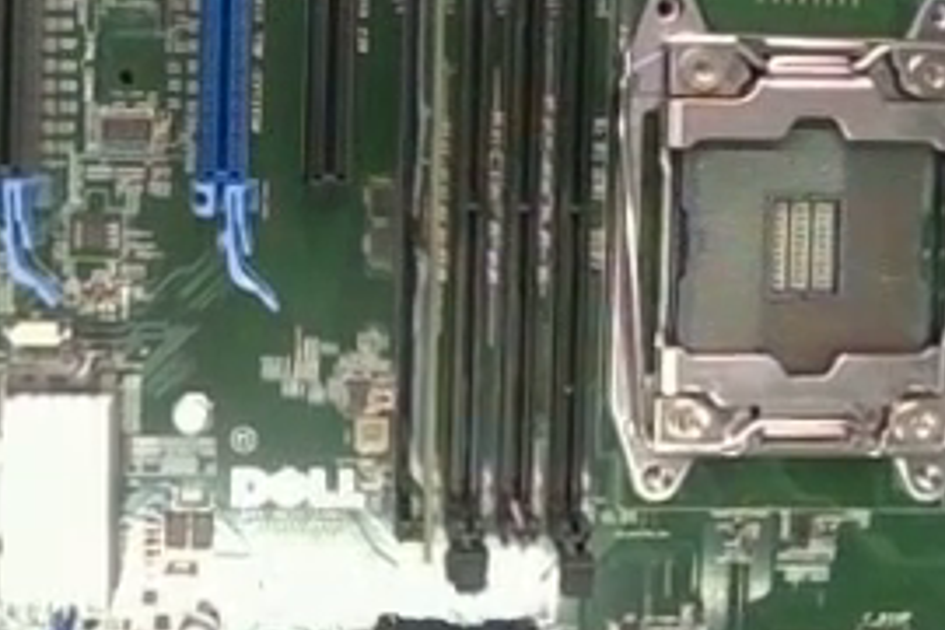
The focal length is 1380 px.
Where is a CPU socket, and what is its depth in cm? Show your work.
Pixel: (806, 309)
Endpoints: (810, 40), (810, 456)
Span in the image = 456 - 40 = 416 px
Actual span ~ 8.3 cm
Depth = focal length * actual span / span in the image = 1380 * 8.3 / 416 = 27.5 cm
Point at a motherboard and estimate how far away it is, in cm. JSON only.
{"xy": [386, 50], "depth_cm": 27.3}
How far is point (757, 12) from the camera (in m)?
0.277
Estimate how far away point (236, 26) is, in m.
0.267
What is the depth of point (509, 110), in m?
0.273
